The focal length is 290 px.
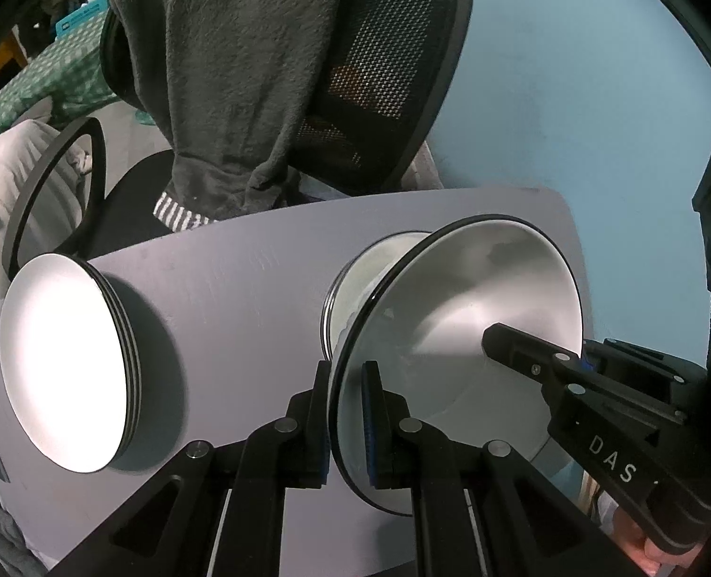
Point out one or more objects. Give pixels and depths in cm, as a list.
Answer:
- bowl (466, 354): 15.6 cm

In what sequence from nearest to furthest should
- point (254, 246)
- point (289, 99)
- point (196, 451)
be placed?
point (196, 451) → point (254, 246) → point (289, 99)

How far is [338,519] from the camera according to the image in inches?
6.76

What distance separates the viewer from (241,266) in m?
0.172

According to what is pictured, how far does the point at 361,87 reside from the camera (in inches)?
8.66

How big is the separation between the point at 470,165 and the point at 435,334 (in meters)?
0.477

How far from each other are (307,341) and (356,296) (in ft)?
0.156

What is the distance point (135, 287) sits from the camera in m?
0.153

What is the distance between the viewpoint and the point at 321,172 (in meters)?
0.344

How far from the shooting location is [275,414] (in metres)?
0.169

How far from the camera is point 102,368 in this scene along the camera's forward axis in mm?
126

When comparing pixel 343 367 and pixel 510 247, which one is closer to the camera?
pixel 343 367

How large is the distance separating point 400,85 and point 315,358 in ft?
0.732

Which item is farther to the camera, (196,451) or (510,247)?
(510,247)

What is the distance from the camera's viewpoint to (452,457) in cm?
6.2

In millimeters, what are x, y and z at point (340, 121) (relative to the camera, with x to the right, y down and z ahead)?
(-15, -175, 269)

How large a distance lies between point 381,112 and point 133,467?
36.7cm

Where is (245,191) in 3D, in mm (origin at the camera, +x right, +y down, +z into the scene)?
(-149, -133, 359)
